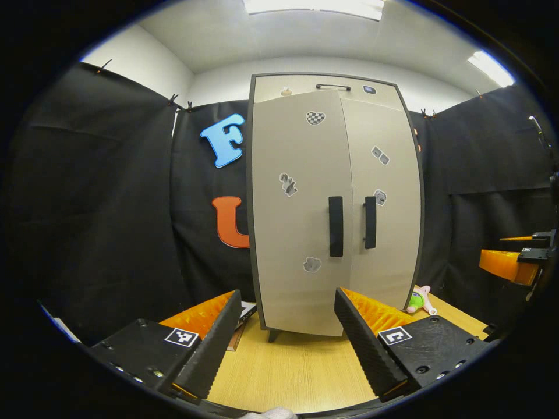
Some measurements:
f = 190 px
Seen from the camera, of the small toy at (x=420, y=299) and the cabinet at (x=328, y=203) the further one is the small toy.
